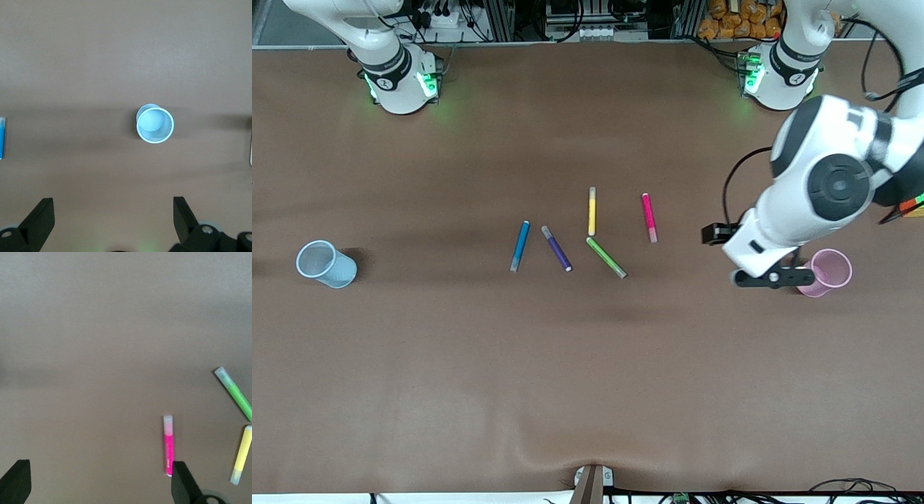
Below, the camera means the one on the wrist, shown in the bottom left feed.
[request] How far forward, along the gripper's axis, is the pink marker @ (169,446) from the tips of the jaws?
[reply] 0.28 meters
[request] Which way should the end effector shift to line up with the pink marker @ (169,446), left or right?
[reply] Right
